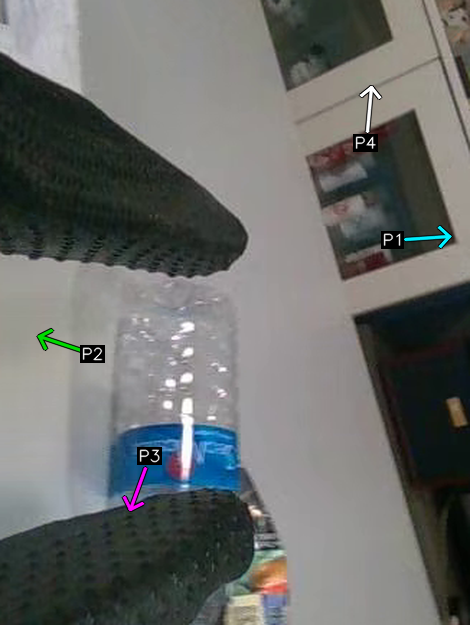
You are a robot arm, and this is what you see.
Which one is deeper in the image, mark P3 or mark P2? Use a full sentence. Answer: Looking at mark P2 and mark P3, the one further back is mark P2.
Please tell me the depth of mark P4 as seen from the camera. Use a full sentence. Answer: The camera sees mark P4 at a depth of 38.7 inches.
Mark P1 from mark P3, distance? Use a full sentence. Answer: A string stretched from mark P1 to mark P3 would measure 37.2 inches.
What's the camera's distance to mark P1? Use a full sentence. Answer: From the viewpoint of this photo, mark P1 is 37.4 inches away.
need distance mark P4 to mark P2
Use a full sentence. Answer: Taking depth into account, mark P4 and mark P2 are 35.7 inches apart.
